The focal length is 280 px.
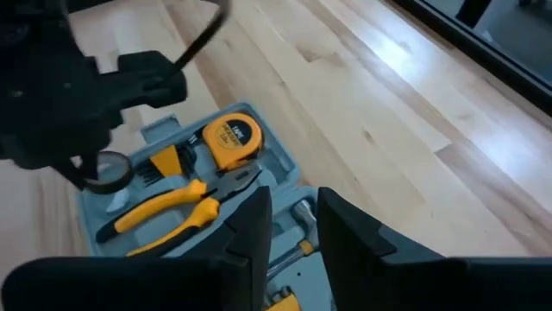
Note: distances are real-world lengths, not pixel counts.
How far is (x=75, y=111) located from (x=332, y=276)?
0.141m

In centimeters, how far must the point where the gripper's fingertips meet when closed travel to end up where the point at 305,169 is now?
19.9

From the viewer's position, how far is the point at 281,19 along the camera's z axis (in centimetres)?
45.1

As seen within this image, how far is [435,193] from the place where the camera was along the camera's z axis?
0.934 ft

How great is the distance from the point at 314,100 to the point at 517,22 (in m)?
1.993

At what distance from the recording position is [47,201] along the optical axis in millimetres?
302

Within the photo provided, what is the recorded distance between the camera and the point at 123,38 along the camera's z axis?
445 millimetres

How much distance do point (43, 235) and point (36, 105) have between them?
218 millimetres

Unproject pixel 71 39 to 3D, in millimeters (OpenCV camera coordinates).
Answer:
(-122, -69, 166)

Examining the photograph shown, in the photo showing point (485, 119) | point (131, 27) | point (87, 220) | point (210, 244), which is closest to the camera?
point (210, 244)

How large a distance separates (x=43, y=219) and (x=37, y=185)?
0.047 m

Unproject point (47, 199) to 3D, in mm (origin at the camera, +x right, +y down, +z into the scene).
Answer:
(-249, 49, 303)

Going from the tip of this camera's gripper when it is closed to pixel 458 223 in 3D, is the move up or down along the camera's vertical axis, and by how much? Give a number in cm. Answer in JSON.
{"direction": "down", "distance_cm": 4.7}

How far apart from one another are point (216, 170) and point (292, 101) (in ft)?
0.449

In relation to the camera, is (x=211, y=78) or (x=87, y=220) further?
(x=211, y=78)

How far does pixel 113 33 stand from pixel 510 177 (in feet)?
1.899

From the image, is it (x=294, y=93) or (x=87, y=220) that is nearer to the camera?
(x=87, y=220)

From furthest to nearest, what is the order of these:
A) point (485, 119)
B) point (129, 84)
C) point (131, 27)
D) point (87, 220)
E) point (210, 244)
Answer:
point (131, 27), point (485, 119), point (87, 220), point (129, 84), point (210, 244)

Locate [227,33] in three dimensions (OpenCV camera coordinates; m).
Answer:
(-0.076, -0.190, 0.439)

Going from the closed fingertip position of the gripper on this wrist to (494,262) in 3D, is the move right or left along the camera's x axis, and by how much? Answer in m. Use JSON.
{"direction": "right", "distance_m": 0.018}

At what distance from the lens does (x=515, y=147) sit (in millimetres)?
307

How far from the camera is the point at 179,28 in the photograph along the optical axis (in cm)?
45.2

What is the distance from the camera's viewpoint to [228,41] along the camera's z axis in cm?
42.8

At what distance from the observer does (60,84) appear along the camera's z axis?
14.2 centimetres

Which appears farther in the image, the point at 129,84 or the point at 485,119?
the point at 485,119

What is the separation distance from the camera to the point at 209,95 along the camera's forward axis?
1.218 ft

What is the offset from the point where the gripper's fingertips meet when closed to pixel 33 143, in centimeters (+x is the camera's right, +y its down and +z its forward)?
(-12.6, -2.4, 2.4)
